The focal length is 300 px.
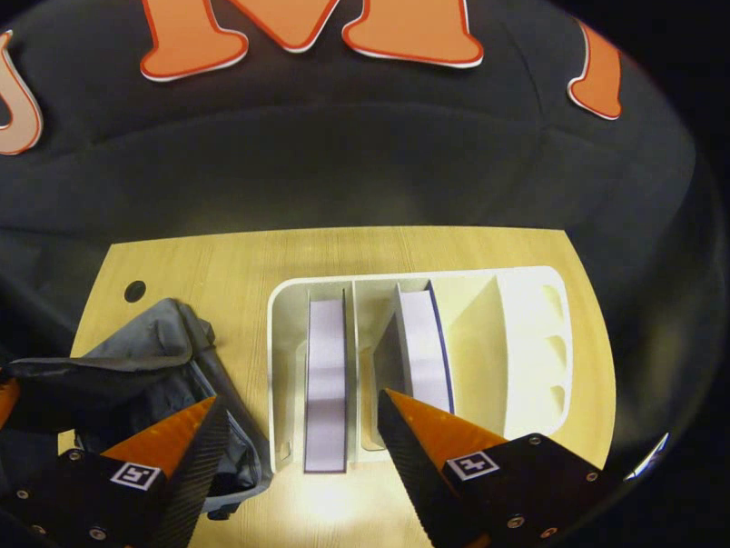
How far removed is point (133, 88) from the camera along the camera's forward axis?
19.2 cm

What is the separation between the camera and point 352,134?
342 mm

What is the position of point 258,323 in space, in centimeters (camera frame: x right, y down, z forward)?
(-17.2, 9.2, 44.8)

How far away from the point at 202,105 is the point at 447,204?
441mm

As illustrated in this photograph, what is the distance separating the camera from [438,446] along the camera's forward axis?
90 mm

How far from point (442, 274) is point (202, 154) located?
36.3cm

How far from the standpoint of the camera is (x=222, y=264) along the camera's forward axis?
20.01 inches

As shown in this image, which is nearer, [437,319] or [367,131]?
[437,319]

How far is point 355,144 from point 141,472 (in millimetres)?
416

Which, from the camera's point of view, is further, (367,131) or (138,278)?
(138,278)

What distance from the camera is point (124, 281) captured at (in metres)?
0.460

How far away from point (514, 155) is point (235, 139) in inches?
16.34

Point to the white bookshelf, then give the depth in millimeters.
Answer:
(525, 328), 307 millimeters

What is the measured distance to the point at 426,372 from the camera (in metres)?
0.203

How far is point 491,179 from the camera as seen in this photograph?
0.442 meters

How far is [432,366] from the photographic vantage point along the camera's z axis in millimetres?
206

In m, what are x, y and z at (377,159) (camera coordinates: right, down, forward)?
(0.026, -0.185, 0.393)

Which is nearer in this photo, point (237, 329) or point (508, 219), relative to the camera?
point (237, 329)
